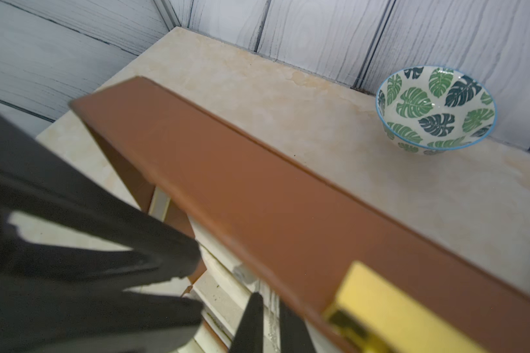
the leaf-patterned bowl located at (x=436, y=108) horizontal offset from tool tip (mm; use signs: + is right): 210
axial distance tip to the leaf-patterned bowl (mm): 220
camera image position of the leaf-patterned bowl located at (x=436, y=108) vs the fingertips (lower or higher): higher
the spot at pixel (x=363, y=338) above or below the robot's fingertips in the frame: below
